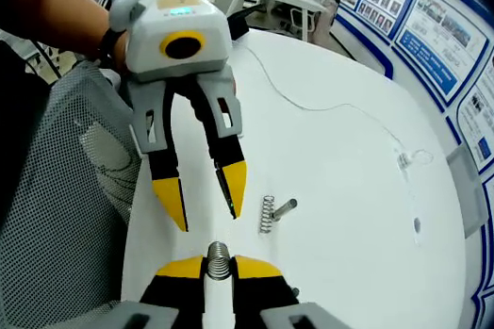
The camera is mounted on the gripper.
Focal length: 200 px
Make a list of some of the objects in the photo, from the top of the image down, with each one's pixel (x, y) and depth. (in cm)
- gray mesh chair: [295, 13]; 168.2 cm
- metal bolt: [291, 204]; 21.5 cm

